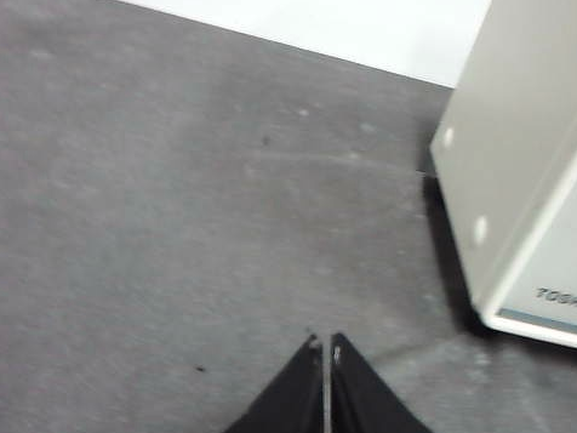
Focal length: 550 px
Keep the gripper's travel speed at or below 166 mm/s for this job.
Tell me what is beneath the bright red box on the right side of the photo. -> The box on the right is off-white rather than red, and it sits on a dark grey surface.
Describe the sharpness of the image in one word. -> Blurry
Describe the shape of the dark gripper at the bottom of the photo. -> The gripper has two halves that together narrow upward to a point, with a thin gap between them.
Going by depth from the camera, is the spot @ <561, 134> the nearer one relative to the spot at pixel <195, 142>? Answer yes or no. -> Yes.
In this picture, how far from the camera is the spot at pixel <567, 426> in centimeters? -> 27.1 centimetres.
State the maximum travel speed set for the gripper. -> The maximum travel speed is 166 mm/s.
